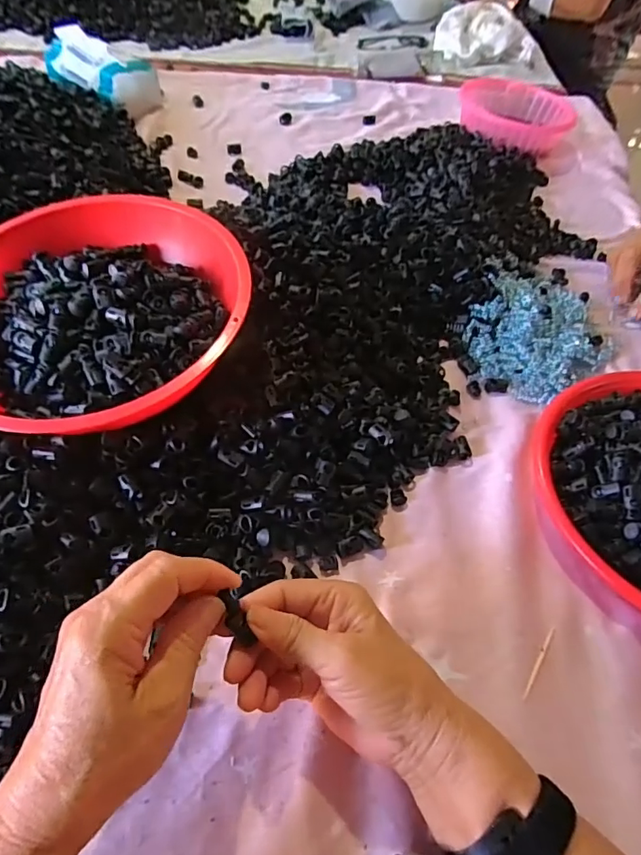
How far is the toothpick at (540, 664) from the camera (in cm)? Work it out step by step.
Endpoints: (552, 628), (524, 699)
Physical size ≈ 5.3 cm
Size in the image = √((552 − 524)² + (699 − 628)²) = 76 px
Focal length ≈ 500 px
Depth = focal length × physical size ÷ size in the image = 500 × 5.3 ÷ 76 = 34.9 cm
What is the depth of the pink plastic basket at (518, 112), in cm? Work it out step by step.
Endpoints: (459, 90), (574, 128)
Physical size ≈ 18.2 cm
Size in the image = √((574 − 459)² + (128 − 90)²) = 121 px
Depth = focal length × physical size ÷ size in the image = 500 × 18.2 ÷ 121 = 75.2 cm
